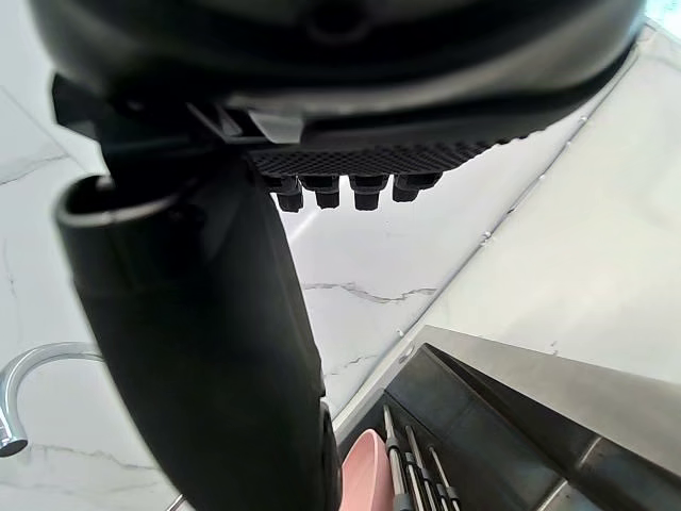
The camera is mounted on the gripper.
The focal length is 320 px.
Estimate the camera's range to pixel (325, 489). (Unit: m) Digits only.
0.080

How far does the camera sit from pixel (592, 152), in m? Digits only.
0.495

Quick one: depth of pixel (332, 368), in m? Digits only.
0.514

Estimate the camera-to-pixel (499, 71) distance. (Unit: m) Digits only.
0.045

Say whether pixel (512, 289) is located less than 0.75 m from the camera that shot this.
yes

